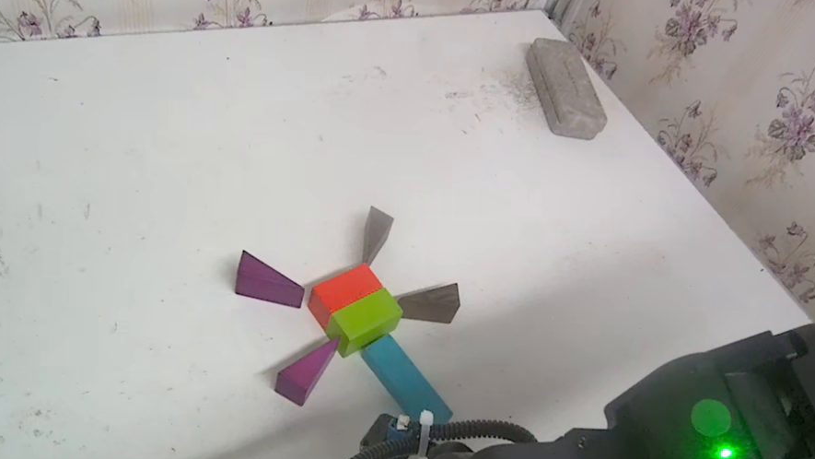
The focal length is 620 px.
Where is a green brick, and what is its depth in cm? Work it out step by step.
Pixel: (370, 315)
Endpoints: (333, 339), (397, 302)
Size in the image = √((397 − 333)² + (339 − 302)²) = 74 px
Real size ≈ 6.5 cm
Depth = focal length × real size ÷ size in the image = 620 × 6.5 ÷ 74 = 54.5 cm
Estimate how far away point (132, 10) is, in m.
0.699
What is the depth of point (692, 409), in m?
0.262
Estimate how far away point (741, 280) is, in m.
0.767
